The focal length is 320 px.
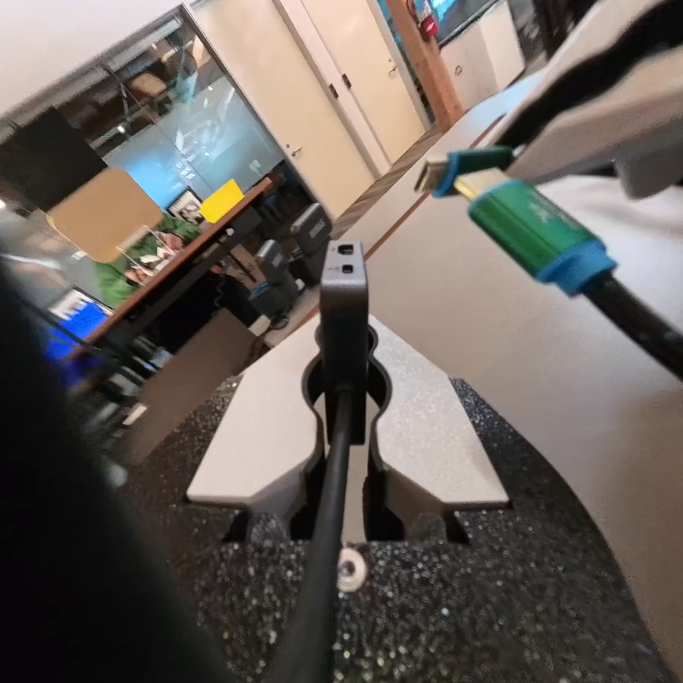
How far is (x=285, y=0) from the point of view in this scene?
350.4 cm

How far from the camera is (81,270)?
118.63 inches

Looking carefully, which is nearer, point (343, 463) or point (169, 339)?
point (343, 463)

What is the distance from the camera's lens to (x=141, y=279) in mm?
1695

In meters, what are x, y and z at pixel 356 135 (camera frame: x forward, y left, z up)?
(4.174, -0.192, 2.632)

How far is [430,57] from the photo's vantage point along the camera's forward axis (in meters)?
2.957

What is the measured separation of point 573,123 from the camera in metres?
0.108

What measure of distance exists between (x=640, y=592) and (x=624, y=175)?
0.479 feet

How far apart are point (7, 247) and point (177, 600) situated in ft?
13.153

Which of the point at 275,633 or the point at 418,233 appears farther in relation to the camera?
the point at 418,233

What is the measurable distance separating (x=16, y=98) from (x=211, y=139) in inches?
58.23

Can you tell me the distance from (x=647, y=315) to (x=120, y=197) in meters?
1.649

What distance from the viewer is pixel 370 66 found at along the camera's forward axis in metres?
4.149

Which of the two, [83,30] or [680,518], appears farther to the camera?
[83,30]

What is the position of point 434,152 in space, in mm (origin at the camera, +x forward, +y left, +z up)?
(643, -184, 374)

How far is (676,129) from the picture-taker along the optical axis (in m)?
0.099

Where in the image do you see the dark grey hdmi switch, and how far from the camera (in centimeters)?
(344, 293), 8.6 centimeters

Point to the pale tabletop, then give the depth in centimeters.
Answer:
(478, 338), 21.2 centimeters

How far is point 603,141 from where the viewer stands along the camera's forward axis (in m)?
0.106
